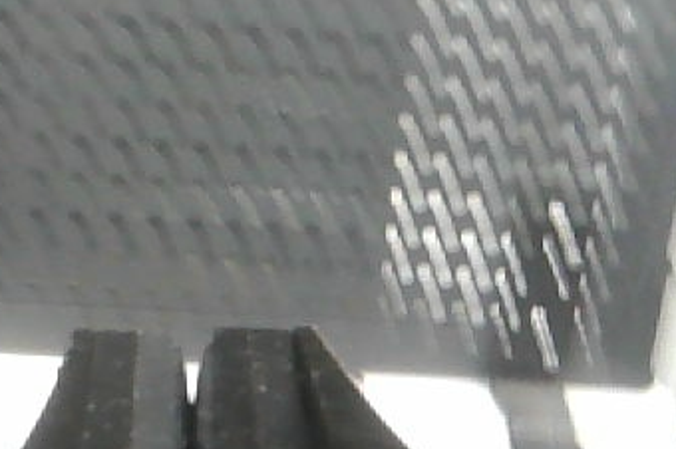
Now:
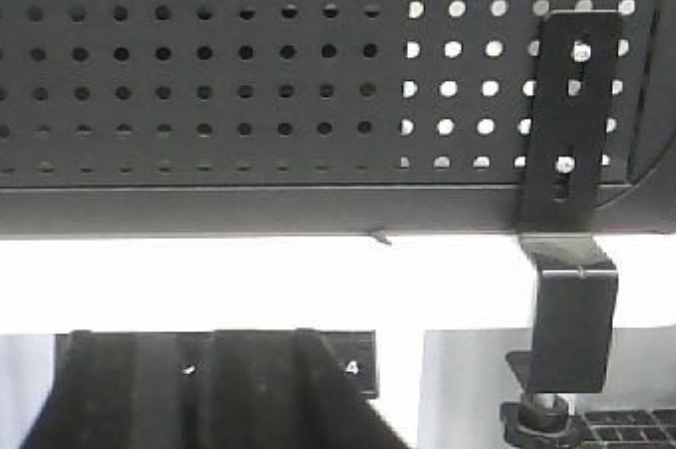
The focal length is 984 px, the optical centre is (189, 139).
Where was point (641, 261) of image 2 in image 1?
[611, 419]
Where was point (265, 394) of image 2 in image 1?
on the gripper
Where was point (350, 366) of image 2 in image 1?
out of view
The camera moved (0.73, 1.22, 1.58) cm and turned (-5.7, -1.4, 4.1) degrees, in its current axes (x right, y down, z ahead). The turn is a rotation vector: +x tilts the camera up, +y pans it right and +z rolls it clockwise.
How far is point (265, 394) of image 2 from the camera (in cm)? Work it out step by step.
Match in image 1: it moves with the camera, so can't triangulate
Depth by eye ≈ 9.6 cm
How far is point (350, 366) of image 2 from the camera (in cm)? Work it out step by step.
Match in image 1: out of view, so can't triangulate
Depth by eye ≈ 41.7 cm
